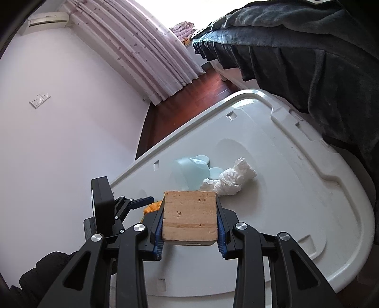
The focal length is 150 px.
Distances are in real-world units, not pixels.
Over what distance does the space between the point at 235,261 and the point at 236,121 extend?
10.27 inches

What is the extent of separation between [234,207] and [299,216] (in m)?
0.096

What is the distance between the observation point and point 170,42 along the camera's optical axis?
1.266 m

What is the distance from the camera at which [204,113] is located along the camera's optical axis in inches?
14.29

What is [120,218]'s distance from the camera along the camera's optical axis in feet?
0.782

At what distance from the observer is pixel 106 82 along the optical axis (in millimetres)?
1167

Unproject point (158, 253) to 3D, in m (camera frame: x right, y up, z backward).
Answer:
(-0.017, -0.045, -0.063)

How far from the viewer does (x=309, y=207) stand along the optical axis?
13.1 centimetres

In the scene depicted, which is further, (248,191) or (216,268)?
(248,191)

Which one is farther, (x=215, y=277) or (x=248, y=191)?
(x=248, y=191)

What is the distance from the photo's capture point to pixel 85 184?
65.8 cm

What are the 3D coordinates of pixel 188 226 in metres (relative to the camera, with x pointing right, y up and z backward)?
(-0.002, -0.036, -0.078)

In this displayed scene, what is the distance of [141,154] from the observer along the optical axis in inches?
49.06

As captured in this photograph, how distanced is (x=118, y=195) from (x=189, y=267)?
34.7cm

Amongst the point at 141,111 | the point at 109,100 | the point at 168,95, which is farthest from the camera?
the point at 168,95

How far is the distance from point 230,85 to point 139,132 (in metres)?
0.973

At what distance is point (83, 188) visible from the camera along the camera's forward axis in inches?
24.93
